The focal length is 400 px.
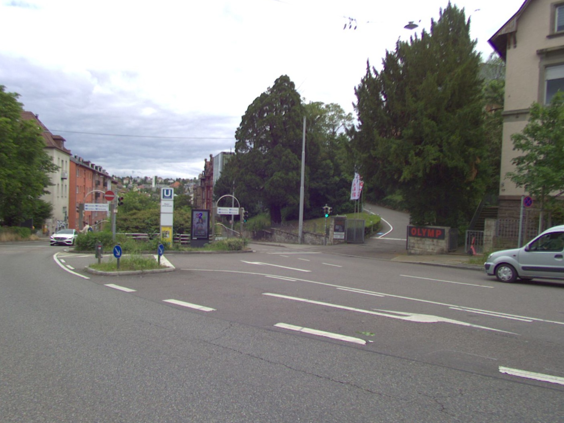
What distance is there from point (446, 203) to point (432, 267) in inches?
357

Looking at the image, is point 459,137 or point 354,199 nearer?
point 459,137

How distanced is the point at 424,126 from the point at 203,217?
13667mm

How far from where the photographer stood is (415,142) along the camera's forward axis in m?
22.5

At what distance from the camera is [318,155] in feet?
173

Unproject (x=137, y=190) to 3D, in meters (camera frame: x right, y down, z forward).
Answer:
(-11.67, -1.63, 31.27)

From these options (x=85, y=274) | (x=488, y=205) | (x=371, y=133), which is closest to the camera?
(x=85, y=274)

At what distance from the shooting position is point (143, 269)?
12.5 m

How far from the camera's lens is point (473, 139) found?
21.4m

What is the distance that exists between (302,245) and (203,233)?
45.7 ft

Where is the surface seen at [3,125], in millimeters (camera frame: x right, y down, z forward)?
(-22037, -6633, 29385)

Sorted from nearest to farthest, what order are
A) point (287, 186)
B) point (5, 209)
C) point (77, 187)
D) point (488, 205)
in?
point (488, 205) < point (5, 209) < point (287, 186) < point (77, 187)

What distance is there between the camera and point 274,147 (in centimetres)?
5258

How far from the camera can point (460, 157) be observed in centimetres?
2134

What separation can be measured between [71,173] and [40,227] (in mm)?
19600

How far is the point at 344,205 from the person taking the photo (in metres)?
52.8

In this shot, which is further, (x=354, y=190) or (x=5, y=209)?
(x=354, y=190)

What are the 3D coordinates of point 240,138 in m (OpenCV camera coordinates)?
(-5.50, -9.31, 51.88)

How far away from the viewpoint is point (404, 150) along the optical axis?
2331 centimetres

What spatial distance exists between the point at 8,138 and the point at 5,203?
363 inches

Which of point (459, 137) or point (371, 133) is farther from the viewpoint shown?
point (371, 133)

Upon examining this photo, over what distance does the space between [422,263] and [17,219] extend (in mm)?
38266

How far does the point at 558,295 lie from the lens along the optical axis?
32.5 feet
